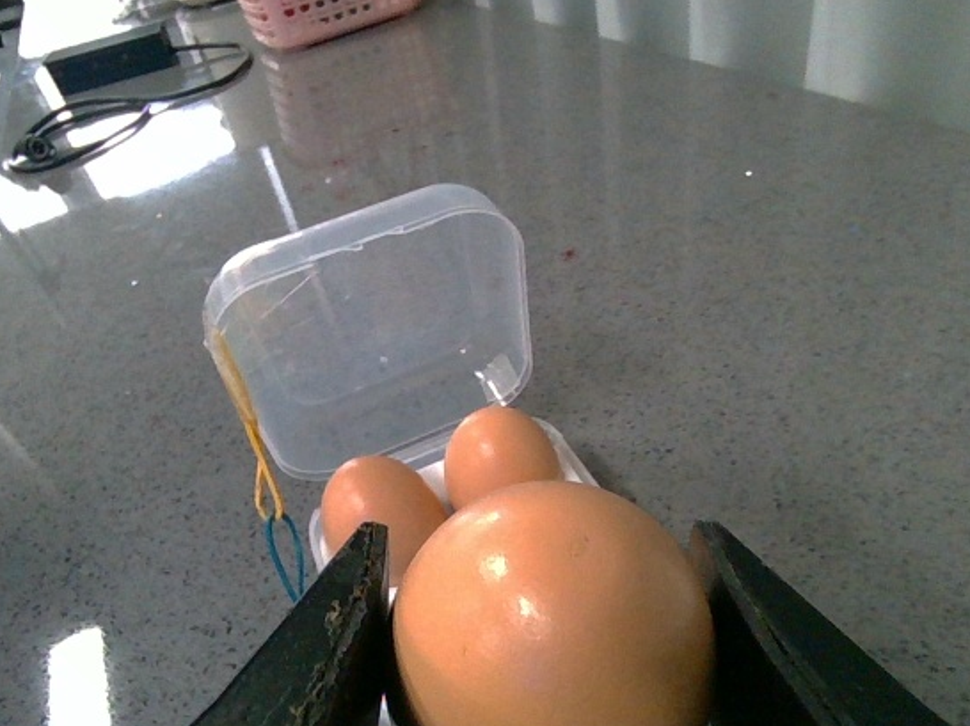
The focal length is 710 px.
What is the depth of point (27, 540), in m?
0.33
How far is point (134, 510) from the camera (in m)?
0.33
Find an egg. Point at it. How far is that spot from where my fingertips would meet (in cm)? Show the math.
Where the fingertips would meet: at (522, 547), depth ≈ 10.0 cm
Egg: at (555, 632), depth ≈ 7.5 cm
Forward = object depth - fingertip depth = 7.5 - 10.0 = -2.5 cm
Right of the fingertips ≈ 0.2 cm
Down from the fingertips ≈ 0.3 cm
Straight-line distance = √(forward² + right² + down²) = √((-2.5)² + 0.2² + 0.3²) = 2.5 cm
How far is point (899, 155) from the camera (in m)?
0.45
